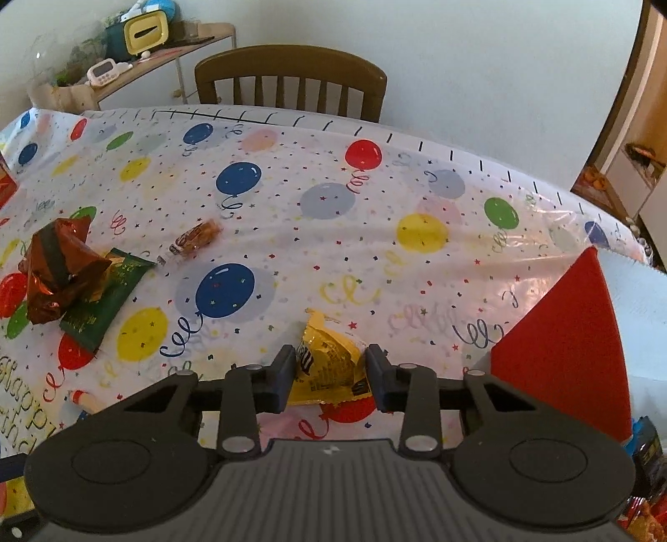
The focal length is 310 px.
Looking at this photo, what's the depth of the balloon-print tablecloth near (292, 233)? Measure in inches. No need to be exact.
Roughly 9 in.

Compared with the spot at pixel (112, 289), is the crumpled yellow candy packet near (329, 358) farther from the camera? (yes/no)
No.

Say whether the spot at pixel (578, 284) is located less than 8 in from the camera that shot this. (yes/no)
Yes.

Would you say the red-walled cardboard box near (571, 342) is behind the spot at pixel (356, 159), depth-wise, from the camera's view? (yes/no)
No.

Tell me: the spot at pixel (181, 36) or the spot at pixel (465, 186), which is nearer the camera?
The spot at pixel (465, 186).

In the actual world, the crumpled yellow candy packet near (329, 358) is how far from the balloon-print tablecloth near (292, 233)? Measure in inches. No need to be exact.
Roughly 5 in.

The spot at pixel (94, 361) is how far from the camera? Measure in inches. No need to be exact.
Roughly 6 in.

